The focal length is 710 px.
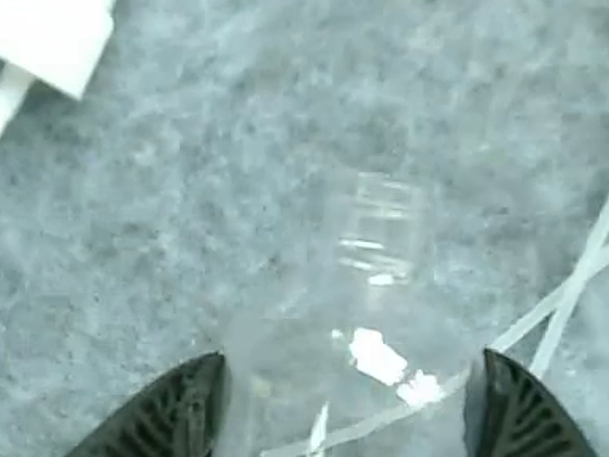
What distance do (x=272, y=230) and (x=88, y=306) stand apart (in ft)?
0.141

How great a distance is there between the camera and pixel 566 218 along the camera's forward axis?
159mm

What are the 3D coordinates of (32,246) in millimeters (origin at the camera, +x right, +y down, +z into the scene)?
(-58, 4, 155)

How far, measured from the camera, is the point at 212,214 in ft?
0.513

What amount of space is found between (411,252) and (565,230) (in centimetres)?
3.6

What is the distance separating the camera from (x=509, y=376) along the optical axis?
0.115 metres

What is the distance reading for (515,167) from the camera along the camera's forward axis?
157 millimetres

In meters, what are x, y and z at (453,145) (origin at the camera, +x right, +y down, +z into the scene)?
(0.033, -0.018, 0.157)

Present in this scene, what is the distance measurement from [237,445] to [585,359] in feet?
0.264

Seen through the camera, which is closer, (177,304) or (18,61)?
(18,61)

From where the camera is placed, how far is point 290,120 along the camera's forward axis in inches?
6.12

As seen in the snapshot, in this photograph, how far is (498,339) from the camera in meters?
0.160

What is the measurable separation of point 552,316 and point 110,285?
98 millimetres

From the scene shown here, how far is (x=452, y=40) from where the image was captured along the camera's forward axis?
155 mm

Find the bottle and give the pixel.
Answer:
(356, 336)

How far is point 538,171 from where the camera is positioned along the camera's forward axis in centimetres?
15.8
